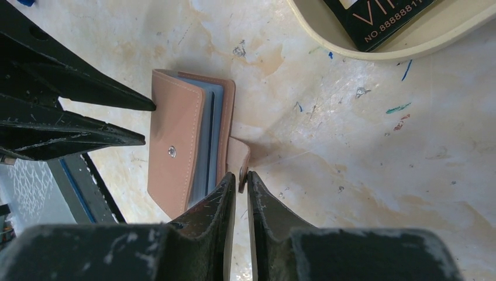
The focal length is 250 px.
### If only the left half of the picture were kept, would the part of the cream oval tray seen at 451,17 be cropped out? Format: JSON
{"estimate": "yes"}

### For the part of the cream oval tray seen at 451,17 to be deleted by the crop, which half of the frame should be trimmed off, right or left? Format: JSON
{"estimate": "right"}

